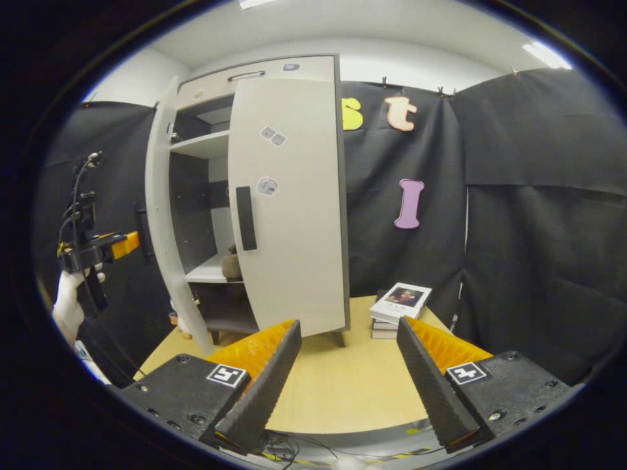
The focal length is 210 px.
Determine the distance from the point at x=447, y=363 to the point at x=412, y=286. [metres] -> 0.871 m
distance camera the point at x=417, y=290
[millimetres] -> Depth: 789 mm.
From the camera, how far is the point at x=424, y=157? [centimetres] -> Maybe 98.5 cm.
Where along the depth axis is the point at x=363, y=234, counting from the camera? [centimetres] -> Approximately 110.9 cm.
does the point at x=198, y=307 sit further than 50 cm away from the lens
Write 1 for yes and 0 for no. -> 1
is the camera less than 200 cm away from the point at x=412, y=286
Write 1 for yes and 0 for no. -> 1
